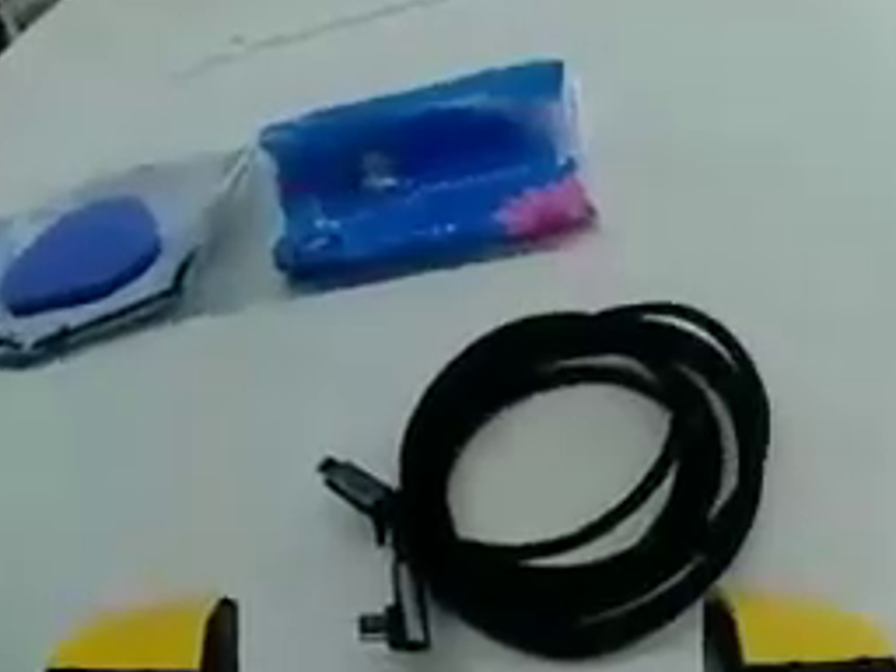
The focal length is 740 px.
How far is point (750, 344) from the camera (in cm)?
21.8
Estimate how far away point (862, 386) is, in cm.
19.5
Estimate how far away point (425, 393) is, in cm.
22.8
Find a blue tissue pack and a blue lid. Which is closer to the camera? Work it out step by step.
Blue tissue pack: at (446, 173), depth: about 29.6 cm
Blue lid: at (106, 243), depth: about 34.5 cm
Depths: 29.6 < 34.5
Closer to the camera: blue tissue pack
